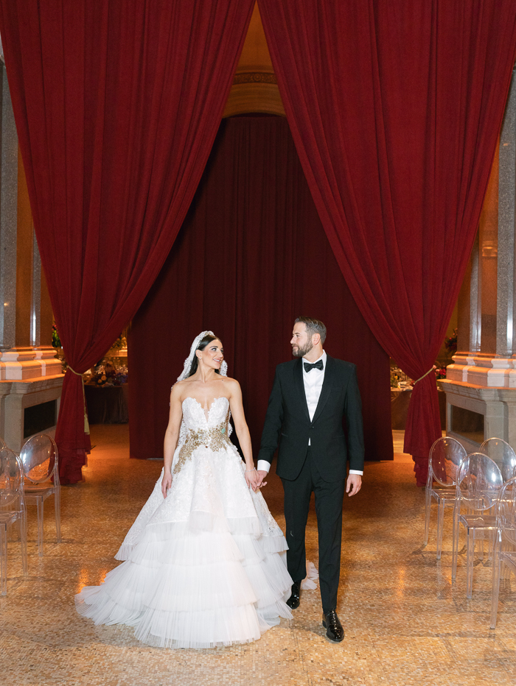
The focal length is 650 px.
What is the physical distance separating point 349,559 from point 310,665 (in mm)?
1575

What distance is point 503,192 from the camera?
5.98 metres

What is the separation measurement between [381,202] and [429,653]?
159 inches

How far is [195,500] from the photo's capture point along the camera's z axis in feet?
11.0

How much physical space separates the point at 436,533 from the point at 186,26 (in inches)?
195

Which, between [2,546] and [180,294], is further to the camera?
[180,294]

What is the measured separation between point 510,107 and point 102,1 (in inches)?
154

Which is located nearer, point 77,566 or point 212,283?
point 77,566

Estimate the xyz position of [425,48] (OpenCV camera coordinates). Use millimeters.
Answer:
(1524, -2676, 5930)

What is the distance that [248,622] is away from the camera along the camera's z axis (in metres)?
3.11

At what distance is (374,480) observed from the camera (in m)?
7.22

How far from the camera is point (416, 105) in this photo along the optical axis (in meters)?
5.94

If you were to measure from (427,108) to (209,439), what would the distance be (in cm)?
405

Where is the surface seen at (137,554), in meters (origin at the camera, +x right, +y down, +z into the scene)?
(-0.62, 1.10, 3.38)

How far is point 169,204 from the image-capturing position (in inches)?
241

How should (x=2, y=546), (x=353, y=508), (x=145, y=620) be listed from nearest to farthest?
(x=145, y=620) → (x=2, y=546) → (x=353, y=508)

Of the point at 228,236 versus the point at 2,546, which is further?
the point at 228,236

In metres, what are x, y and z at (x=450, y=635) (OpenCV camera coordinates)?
(0.97, 1.47, 3.27)

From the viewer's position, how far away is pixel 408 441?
6.13 m

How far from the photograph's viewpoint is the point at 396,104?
595cm

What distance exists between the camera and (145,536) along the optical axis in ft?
11.1

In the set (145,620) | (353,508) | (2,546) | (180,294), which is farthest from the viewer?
(180,294)

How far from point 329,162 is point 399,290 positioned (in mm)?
1320
